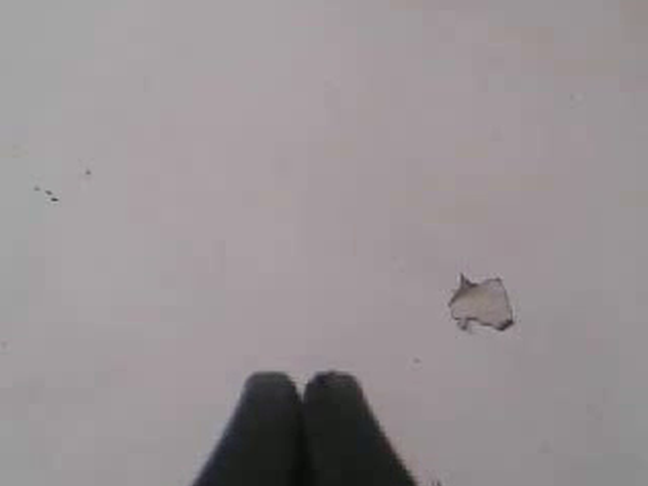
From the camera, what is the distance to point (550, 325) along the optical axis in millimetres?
321

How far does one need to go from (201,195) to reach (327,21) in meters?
0.119

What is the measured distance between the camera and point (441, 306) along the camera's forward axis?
1.040ft

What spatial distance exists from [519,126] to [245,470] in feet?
1.030

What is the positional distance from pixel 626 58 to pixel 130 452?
0.283 metres

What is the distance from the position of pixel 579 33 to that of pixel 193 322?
0.785ft

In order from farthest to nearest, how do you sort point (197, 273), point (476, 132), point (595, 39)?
point (595, 39)
point (476, 132)
point (197, 273)

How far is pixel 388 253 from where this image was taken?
328 millimetres

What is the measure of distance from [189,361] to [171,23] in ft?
0.530

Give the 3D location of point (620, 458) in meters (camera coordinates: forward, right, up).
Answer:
(0.293, 0.083, -0.060)

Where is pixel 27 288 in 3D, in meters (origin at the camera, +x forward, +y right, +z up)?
(0.290, -0.085, -0.013)

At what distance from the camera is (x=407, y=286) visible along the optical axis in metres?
0.320

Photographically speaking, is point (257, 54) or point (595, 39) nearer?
point (257, 54)

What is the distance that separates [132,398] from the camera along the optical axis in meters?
0.273

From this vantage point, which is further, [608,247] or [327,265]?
[608,247]

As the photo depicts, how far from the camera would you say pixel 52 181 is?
1.051ft

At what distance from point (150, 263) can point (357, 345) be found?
67 mm

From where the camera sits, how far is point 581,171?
37.7 cm

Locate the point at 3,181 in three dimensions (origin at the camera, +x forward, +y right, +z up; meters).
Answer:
(0.316, -0.102, 0.019)

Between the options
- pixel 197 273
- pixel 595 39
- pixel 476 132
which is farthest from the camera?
pixel 595 39

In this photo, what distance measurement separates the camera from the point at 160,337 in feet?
0.944

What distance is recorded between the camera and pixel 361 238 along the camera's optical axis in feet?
1.083
